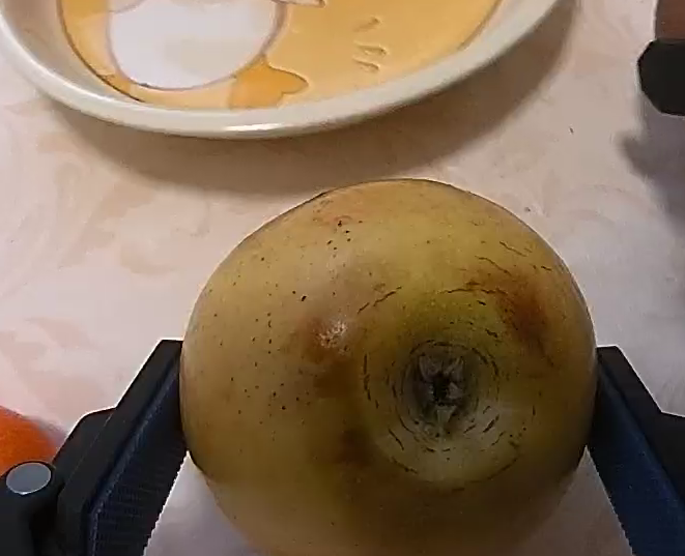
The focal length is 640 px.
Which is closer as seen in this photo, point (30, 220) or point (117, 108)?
point (117, 108)

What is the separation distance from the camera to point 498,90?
18.1 centimetres

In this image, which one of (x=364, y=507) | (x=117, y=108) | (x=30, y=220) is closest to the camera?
(x=364, y=507)

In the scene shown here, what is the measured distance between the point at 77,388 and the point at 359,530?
10.5cm

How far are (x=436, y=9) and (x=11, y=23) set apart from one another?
0.132 meters

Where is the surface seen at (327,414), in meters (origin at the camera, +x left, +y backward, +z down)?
(0.002, -0.078, 0.017)

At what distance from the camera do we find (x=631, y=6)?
0.193 meters

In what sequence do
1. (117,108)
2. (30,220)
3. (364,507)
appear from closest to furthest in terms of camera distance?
1. (364,507)
2. (117,108)
3. (30,220)

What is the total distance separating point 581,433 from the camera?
92 millimetres

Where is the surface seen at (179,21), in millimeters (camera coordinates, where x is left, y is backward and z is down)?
(53, -188, -81)

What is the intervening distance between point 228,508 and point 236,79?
0.128m

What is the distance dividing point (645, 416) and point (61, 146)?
17.3 centimetres

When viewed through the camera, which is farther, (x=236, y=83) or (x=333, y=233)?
(x=236, y=83)

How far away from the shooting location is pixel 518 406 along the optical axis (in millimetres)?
82

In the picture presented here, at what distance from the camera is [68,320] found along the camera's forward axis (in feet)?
0.533

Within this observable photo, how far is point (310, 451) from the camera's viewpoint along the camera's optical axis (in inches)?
3.08

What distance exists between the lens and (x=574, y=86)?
181 millimetres

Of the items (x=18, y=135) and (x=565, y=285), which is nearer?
(x=565, y=285)

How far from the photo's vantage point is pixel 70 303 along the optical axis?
164mm

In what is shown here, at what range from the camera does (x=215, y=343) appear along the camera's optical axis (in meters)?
0.088

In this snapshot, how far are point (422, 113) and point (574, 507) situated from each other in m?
0.116

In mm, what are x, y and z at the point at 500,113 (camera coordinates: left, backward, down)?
(-46, -179, -48)

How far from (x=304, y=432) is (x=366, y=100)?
8.7 centimetres
